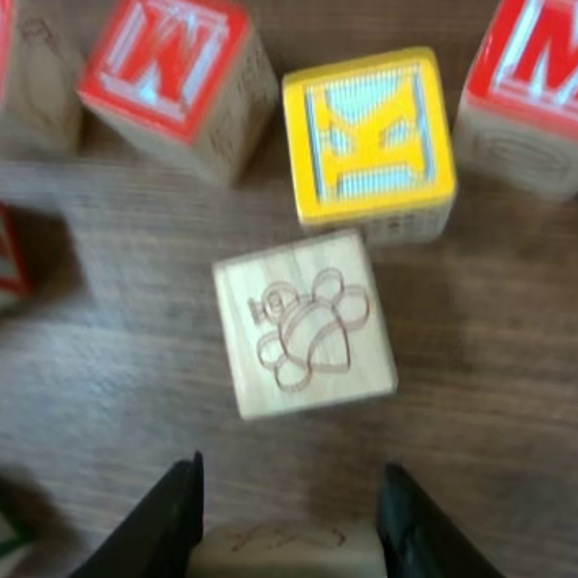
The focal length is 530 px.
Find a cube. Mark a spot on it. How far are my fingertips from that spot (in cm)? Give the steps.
Where the fingertips would meet: pixel (291, 487), depth ≈ 9.5 cm
Cube: pixel (371, 161), depth ≈ 9.9 cm
Forward = object depth − fingertip depth = 9.9 − 9.5 = 0.4 cm
Right of the fingertips ≈ 1.5 cm
Down from the fingertips ≈ -5.9 cm
Straight-line distance = √(forward² + right² + down²) = √(0.4² + 1.5² + (-5.9)²) = 6.1 cm
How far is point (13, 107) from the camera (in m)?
0.121
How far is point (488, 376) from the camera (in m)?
0.120
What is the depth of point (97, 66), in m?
0.112
